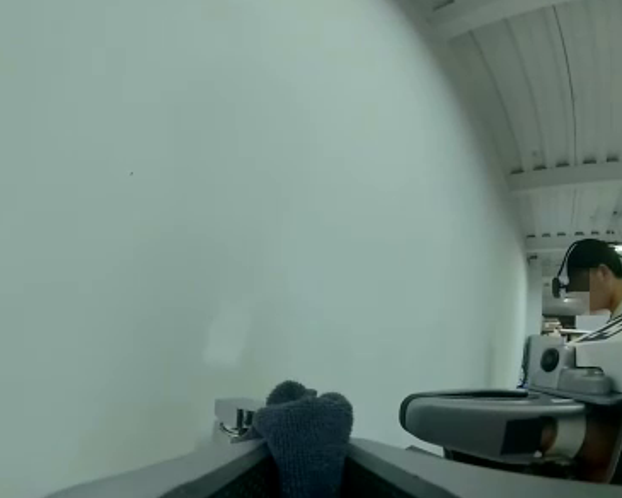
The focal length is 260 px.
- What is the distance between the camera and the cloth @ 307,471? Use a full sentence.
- As far as I can tell, the cloth @ 307,471 is 2.7 inches from the camera.
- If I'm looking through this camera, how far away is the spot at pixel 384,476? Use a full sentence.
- The depth of the spot at pixel 384,476 is 2.3 inches.
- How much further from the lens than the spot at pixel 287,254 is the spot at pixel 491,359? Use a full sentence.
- The camera's distance to the spot at pixel 491,359 is greater than its distance to the spot at pixel 287,254 by 39.2 inches.
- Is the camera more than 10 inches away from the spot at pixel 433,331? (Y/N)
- Y.
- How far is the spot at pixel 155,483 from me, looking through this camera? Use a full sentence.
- Along the camera's viewing axis, the spot at pixel 155,483 is 1.7 inches out.
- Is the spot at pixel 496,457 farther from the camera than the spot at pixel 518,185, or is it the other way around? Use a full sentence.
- Of the two, the spot at pixel 496,457 and the spot at pixel 518,185, the farther is the spot at pixel 518,185.
